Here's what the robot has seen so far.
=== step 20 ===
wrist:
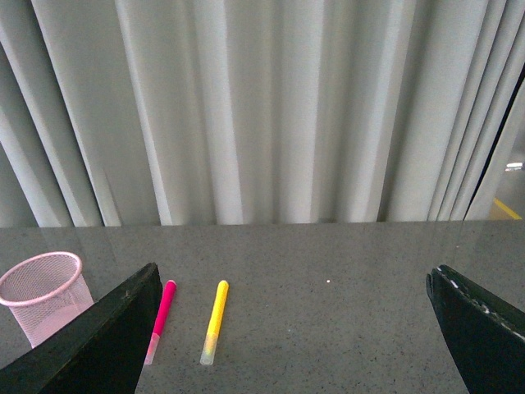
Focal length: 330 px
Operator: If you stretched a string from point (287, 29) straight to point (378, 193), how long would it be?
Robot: My estimate is 34.0 centimetres.
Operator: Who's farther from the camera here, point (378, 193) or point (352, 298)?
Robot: Point (378, 193) is the farther one.
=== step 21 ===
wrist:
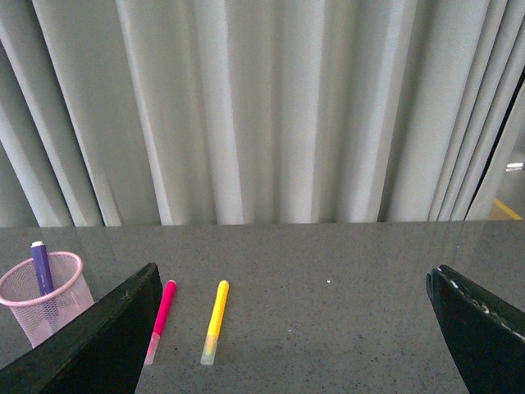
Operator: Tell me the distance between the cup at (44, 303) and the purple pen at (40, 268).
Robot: Roughly 5.1 centimetres in a straight line.
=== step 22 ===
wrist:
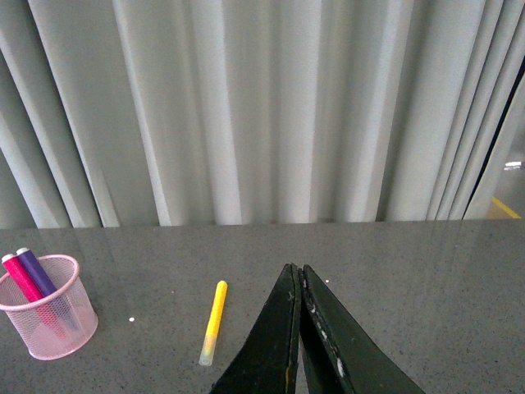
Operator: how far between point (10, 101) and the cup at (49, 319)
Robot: About 37.9 centimetres, straight-line.
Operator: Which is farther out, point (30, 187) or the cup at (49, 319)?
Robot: Point (30, 187) is farther.
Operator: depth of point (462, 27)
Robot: The camera is 45.6 centimetres from point (462, 27).
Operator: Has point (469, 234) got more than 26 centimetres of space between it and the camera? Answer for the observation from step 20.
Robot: Yes
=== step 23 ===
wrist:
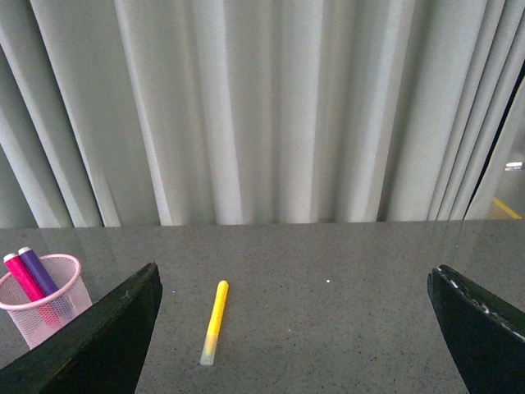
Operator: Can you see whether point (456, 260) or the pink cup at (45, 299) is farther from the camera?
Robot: Point (456, 260), by depth.
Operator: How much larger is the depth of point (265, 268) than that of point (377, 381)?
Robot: I'd say 17.8 centimetres.
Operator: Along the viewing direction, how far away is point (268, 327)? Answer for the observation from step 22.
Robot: Approximately 7.1 centimetres.
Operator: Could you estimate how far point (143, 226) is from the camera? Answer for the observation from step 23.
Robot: About 67.3 centimetres.
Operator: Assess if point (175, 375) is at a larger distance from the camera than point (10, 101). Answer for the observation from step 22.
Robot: No
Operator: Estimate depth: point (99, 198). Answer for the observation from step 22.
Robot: About 63.3 centimetres.
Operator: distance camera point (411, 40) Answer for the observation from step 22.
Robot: Roughly 51.3 centimetres from the viewpoint.
